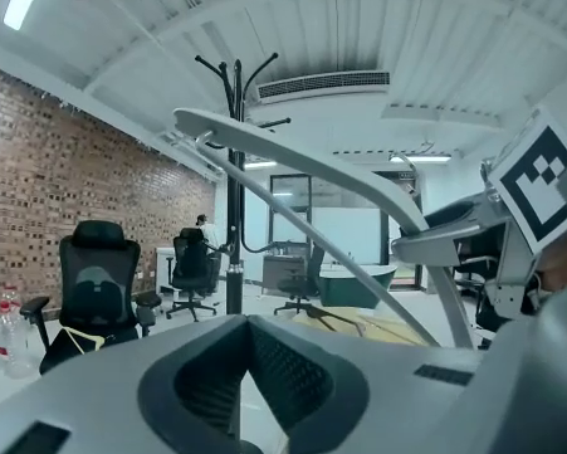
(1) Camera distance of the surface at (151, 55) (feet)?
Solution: In this image, the depth of the surface at (151, 55) is roughly 5.9 ft.
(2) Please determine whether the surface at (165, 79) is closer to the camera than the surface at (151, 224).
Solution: yep
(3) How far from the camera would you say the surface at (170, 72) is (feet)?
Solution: The z-distance from the camera to the surface at (170, 72) is 7.2 ft.
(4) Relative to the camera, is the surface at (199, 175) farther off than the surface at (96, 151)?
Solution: yep
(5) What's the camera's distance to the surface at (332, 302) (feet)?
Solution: The camera sees the surface at (332, 302) at a depth of 14.1 ft.
